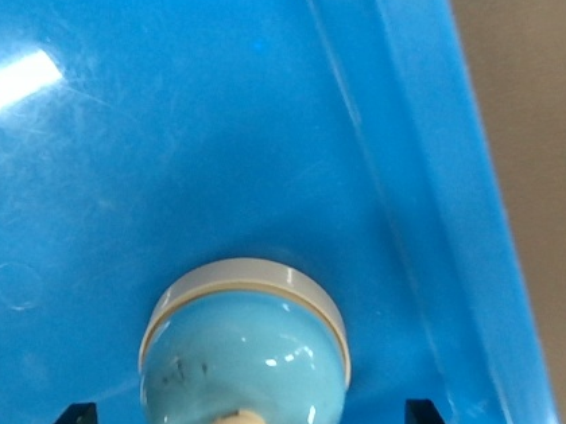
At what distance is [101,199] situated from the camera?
0.151 m

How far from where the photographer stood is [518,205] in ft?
0.508

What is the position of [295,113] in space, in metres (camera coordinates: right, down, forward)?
(0.003, -0.027, 0.142)

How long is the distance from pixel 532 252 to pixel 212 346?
102mm

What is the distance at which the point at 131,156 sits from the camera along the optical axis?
0.481 ft

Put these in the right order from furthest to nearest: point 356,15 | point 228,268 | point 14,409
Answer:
point 14,409
point 228,268
point 356,15

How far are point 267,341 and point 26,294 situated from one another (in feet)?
0.267

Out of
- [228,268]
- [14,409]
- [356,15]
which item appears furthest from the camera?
[14,409]

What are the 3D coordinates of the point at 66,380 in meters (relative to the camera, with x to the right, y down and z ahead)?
(-0.073, 0.057, 0.174)

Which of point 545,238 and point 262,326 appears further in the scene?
point 545,238

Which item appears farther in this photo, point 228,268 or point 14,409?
point 14,409

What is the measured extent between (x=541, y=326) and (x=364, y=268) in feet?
0.212

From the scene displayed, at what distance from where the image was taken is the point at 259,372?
0.437ft

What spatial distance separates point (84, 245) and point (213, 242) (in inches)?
1.54

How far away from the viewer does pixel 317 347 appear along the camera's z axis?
137 millimetres

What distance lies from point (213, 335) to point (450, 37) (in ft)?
0.298

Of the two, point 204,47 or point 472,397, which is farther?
point 472,397

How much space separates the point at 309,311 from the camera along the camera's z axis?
0.142m

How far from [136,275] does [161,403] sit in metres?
0.041

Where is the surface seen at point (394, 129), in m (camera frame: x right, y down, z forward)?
(0.030, -0.022, 0.140)

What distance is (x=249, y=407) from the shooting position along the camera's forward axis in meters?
0.133

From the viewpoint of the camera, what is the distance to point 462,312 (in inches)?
5.38

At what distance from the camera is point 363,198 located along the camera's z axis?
15.0 centimetres
